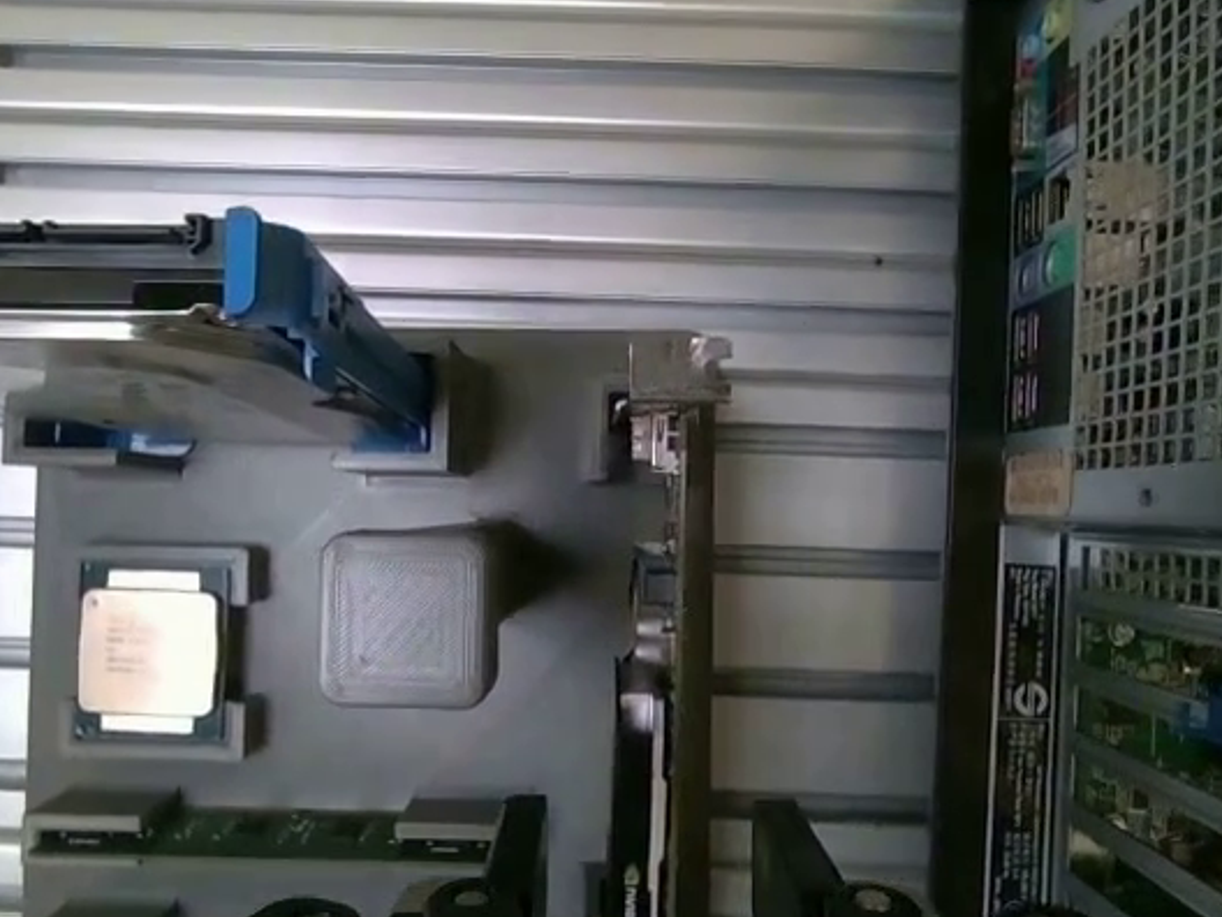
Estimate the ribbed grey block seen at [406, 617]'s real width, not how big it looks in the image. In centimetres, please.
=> about 3.0 cm
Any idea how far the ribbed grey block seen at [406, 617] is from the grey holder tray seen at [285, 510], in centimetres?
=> about 15.7 cm
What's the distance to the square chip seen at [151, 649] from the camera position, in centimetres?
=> about 27.6 cm
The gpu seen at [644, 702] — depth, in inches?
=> about 8.6 in
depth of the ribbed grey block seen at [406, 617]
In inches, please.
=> about 5.9 in
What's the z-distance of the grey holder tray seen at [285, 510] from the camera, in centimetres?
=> about 29.2 cm
